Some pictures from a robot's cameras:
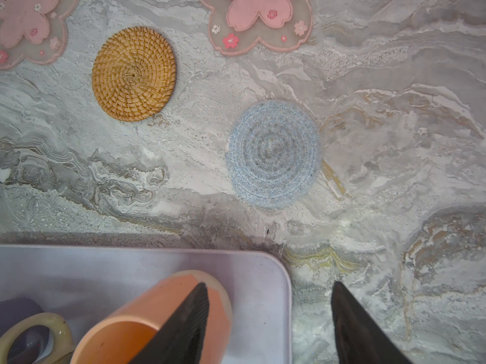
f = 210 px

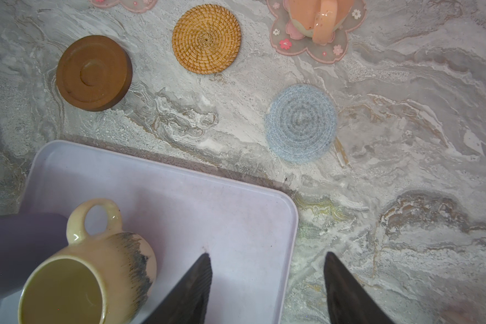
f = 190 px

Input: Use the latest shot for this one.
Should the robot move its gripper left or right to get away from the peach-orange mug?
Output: left
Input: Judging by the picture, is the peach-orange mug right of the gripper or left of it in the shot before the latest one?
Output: left
